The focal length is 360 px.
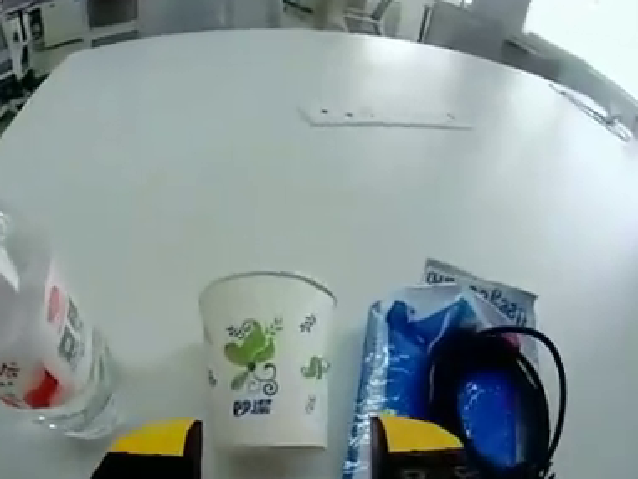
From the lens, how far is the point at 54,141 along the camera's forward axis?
13.71 inches

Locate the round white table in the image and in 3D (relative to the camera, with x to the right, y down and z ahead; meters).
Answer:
(293, 186), at (-0.023, -0.050, 0.329)

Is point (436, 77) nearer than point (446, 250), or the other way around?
point (446, 250)

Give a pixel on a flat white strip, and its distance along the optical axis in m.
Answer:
(387, 116), 0.487 m

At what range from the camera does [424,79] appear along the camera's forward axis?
0.68 metres

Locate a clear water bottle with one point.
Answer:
[5, 320]

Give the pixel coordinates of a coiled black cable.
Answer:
[498, 392]

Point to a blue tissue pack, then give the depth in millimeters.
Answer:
(411, 370), 183 millimeters

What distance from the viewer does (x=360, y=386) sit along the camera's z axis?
0.597 feet

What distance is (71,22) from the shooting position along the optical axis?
11.281ft

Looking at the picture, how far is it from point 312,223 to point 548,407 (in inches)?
9.23

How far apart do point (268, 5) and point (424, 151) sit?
2.730 feet

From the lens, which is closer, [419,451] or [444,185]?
[419,451]

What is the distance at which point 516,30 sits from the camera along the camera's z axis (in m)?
2.21

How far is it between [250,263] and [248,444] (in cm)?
14.8

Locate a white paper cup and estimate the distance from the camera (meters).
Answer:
(267, 379), 0.138 meters

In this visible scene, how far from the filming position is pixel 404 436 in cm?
8.2

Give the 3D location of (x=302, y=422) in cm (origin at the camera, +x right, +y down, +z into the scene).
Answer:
(-0.6, 7.5, 13.2)

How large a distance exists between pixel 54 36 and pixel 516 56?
5.65m

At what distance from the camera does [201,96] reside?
1.515ft

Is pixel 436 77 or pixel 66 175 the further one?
pixel 436 77

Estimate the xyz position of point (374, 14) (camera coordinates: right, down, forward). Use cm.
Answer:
(53.3, -202.0, 268.0)

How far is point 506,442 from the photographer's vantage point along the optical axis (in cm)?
16.5
